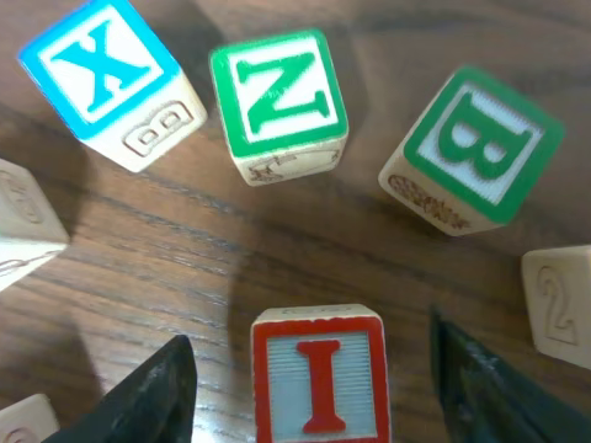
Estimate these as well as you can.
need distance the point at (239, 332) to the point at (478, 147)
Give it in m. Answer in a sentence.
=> The distance separating the point at (239, 332) and the point at (478, 147) is roughly 0.084 metres.
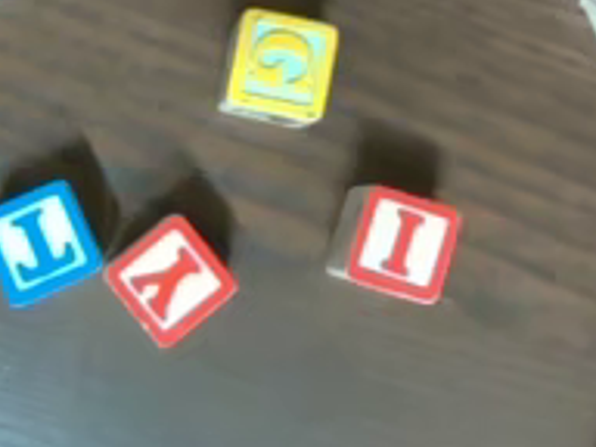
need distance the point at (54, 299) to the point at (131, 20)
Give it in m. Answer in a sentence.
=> The distance separating the point at (54, 299) and the point at (131, 20) is roughly 0.097 metres.
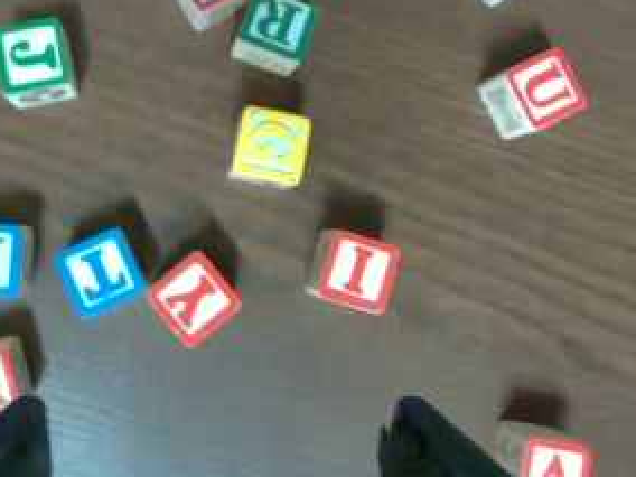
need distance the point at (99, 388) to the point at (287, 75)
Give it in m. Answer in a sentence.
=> The distance separating the point at (99, 388) and the point at (287, 75) is roughly 0.172 metres.
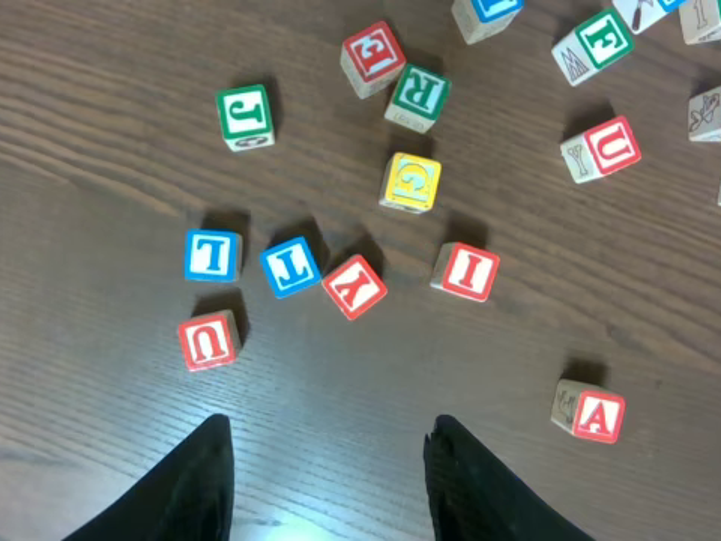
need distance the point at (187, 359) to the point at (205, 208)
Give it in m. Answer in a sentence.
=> The distance separating the point at (187, 359) and the point at (205, 208) is roughly 0.101 metres.
